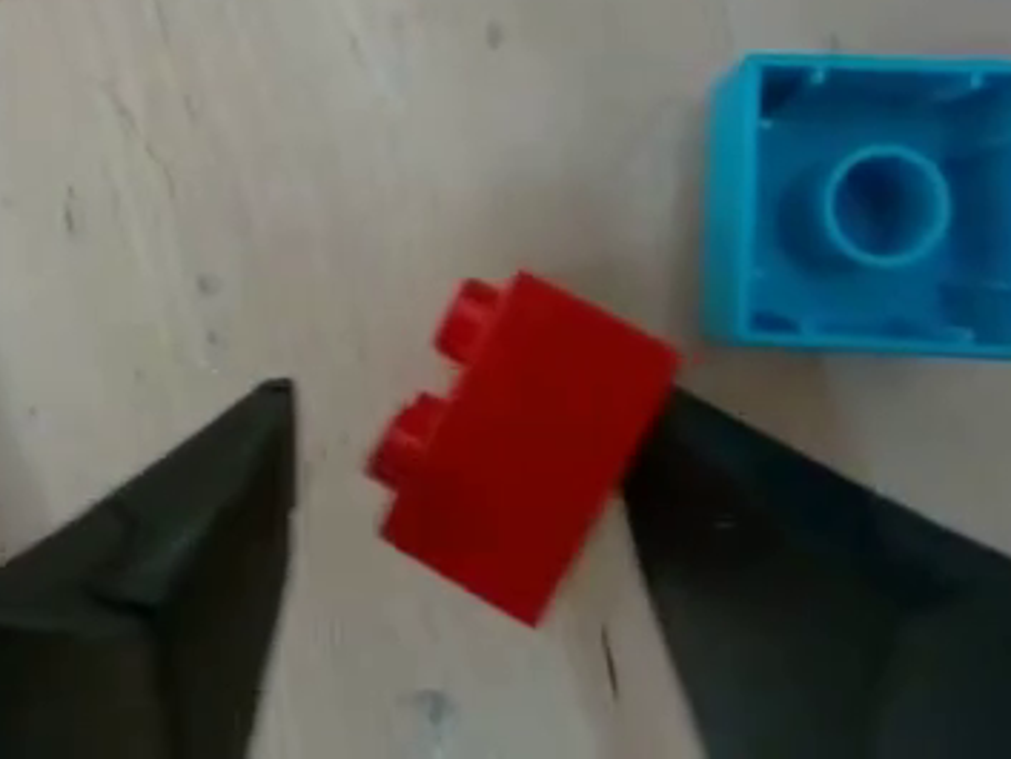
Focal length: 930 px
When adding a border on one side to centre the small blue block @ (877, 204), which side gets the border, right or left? Right.
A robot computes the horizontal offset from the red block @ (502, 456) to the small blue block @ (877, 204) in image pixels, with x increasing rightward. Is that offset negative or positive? Positive.
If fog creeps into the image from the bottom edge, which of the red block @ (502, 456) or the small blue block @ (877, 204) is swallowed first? The red block.
